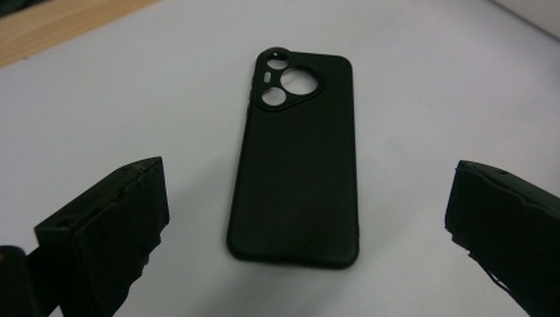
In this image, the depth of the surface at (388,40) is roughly 25.8 centimeters.
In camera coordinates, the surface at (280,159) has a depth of 18.9 centimeters.
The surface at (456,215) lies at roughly 8.3 centimeters from the camera.
